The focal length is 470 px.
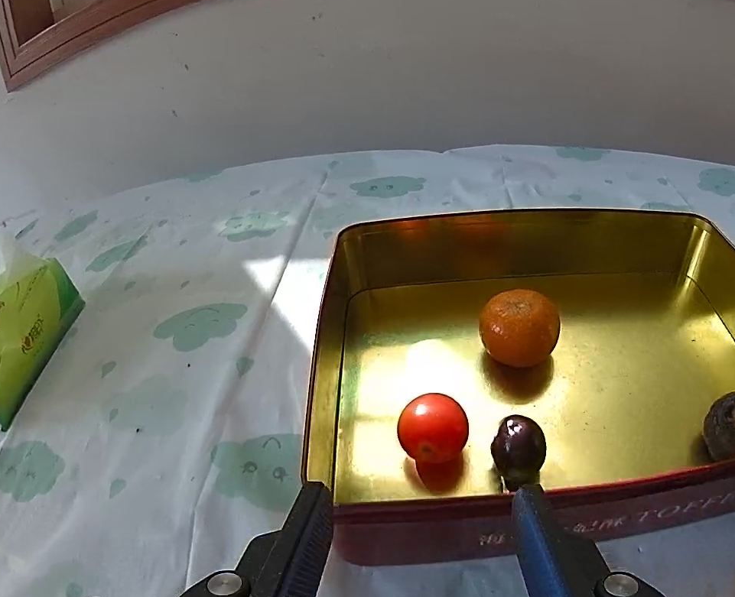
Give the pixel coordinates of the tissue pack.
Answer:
(9, 344)

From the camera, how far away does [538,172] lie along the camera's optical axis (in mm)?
411

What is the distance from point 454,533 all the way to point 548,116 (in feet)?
1.814

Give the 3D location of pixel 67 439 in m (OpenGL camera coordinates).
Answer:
(-0.191, -0.079, -0.242)

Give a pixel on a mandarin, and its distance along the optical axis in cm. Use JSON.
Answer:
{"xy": [519, 326], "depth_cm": 21.8}

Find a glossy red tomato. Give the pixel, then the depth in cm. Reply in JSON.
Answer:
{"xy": [434, 428], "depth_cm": 18.3}

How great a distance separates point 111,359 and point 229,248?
13.5 cm

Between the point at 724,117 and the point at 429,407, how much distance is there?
620 mm

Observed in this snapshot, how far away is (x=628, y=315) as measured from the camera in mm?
252

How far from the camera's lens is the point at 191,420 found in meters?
0.239

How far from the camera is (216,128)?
62.8 cm

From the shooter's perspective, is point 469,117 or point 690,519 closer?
point 690,519

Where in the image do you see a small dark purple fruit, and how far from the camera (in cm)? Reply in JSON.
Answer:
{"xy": [518, 441], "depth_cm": 17.5}

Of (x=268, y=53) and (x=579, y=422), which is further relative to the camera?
(x=268, y=53)

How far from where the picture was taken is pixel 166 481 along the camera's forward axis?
20.9 cm

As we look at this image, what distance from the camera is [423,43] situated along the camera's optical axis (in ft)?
1.709

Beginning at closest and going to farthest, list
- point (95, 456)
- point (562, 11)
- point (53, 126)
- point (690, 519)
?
1. point (690, 519)
2. point (95, 456)
3. point (562, 11)
4. point (53, 126)

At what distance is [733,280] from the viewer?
21.7cm

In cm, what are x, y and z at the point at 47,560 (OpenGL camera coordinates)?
(-17.7, -12.7, -17.7)

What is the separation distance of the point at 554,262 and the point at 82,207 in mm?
595

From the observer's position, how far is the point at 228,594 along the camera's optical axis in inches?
2.65
